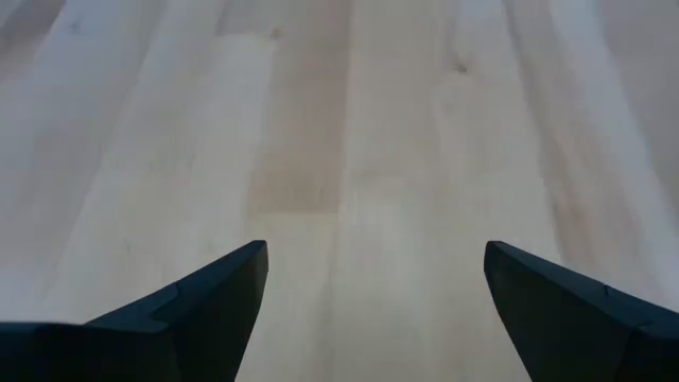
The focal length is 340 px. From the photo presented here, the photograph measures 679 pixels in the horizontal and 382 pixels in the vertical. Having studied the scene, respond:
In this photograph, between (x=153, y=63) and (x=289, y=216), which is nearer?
(x=289, y=216)

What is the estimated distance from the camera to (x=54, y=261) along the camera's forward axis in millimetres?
171

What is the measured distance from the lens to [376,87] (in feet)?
0.628

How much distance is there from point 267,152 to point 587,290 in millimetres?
149

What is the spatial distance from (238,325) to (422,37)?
18.8 cm

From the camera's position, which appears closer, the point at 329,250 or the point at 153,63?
the point at 329,250

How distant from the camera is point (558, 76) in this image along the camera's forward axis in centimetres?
17.8

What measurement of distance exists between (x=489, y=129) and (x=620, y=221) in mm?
67

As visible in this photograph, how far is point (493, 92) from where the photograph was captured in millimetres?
179

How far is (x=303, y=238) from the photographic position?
158 millimetres

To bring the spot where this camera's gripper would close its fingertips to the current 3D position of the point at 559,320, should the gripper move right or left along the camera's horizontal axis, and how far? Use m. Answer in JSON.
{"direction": "right", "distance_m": 0.037}

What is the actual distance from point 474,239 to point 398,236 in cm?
3.3

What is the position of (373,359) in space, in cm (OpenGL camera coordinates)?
(1.2, -6.4, -13.3)

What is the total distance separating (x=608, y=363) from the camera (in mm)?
63

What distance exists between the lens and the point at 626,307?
64 mm

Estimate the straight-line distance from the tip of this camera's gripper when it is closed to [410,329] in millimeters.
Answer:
46

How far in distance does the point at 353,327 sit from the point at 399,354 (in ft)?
0.067

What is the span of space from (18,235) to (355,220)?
0.590 feet

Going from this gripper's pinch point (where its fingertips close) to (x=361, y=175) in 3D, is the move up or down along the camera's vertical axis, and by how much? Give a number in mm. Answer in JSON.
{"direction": "up", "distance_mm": 28}

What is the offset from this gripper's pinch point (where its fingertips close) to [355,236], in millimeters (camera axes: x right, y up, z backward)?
(-4, 0, -46)

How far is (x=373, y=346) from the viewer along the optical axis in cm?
13.5

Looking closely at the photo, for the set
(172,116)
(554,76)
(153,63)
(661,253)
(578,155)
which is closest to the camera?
(661,253)

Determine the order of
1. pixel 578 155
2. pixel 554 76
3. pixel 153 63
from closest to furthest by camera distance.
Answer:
1. pixel 578 155
2. pixel 554 76
3. pixel 153 63

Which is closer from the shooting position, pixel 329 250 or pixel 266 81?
pixel 329 250

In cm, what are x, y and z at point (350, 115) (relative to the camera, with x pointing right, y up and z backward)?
(0.4, 4.3, -18.5)

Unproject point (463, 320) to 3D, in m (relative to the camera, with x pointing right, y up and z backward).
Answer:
(0.047, -0.050, -0.134)

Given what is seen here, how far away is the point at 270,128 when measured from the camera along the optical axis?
189 mm
